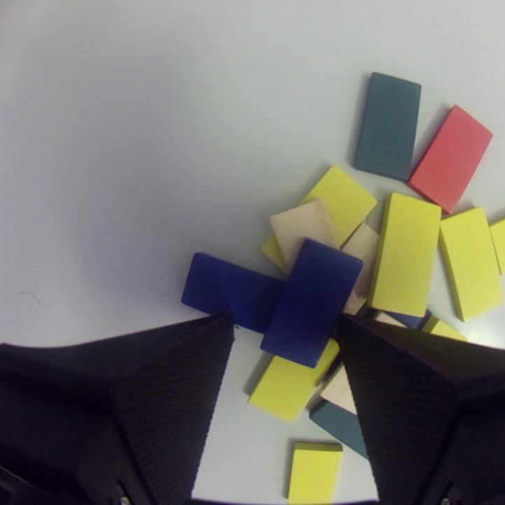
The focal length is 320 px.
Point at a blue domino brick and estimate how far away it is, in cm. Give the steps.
Location: (325, 268)
Edges: (283, 292), (339, 316)
Span in pixels = √((339 - 283)² + (316 - 292)²) = 61 px
Actual span ≈ 2.1 cm
Distance = focal length · actual span / span in pixels = 320 · 2.1 / 61 = 11.0 cm
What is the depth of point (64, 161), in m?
0.131
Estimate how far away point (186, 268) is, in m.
0.125
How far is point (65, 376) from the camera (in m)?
0.046
